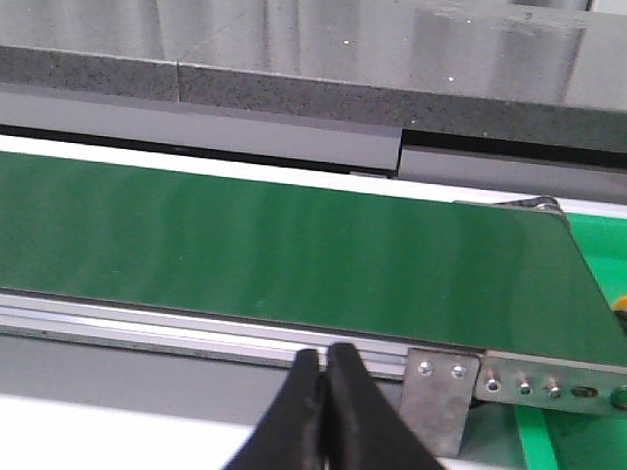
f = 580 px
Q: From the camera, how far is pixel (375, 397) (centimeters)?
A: 9.1 cm.
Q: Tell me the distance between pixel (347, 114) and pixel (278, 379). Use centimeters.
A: 30.6 cm.
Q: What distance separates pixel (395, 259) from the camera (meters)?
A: 0.330 m.
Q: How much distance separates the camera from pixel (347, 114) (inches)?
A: 21.5 in.
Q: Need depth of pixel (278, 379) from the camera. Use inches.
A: 12.4 in.
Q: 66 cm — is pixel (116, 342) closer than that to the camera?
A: Yes.
